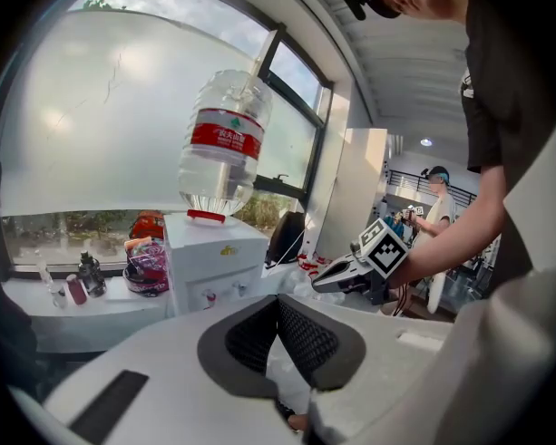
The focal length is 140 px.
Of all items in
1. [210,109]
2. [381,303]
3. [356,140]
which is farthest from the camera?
[356,140]

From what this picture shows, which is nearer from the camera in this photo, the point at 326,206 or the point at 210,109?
the point at 210,109

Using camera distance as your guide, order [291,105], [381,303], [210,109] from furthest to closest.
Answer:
[291,105], [210,109], [381,303]

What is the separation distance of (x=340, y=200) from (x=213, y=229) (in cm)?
125.6

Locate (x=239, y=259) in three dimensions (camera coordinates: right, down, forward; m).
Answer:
(-0.115, 0.112, 0.396)

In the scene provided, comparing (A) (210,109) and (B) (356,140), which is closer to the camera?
(A) (210,109)

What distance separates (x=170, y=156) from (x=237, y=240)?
0.717 meters

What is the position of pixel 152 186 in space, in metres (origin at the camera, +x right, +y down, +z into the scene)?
(-0.716, -0.210, 0.609)

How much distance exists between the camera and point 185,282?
289mm

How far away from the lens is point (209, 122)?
280 millimetres

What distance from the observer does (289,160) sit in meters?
1.260

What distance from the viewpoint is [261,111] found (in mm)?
342

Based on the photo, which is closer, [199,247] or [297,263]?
[199,247]

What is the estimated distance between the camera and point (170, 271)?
0.287 metres

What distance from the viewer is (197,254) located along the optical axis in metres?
0.294

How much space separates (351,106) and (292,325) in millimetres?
2008

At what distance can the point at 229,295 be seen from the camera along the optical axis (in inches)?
17.30

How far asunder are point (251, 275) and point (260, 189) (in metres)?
0.838

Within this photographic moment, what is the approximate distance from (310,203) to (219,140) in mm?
1344

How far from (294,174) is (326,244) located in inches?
31.92

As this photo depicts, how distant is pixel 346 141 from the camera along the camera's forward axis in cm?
123.2

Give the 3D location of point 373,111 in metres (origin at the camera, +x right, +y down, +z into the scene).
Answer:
(1.642, -1.922, 1.694)

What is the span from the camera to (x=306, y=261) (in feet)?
3.836
